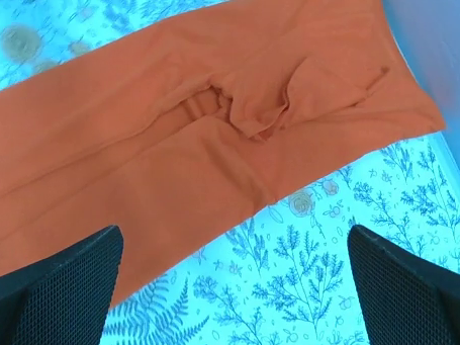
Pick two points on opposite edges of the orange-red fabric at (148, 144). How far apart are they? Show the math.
True size ≈ 22.0 cm
Edges: (106, 46), (194, 249)
Size in pixels = √((194 - 106)² + (249 - 46)²) = 221 px
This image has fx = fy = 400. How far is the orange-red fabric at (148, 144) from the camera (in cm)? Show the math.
Depth = focal length × true size / size in pixels = 400 × 22.0 / 221 = 39.8 cm
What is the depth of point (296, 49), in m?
0.429
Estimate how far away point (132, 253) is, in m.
0.378
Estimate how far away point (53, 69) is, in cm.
38.1
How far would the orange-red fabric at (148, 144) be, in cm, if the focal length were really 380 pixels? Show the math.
Depth = focal length × true size / size in pixels = 380 × 22.0 / 221 = 37.8 cm
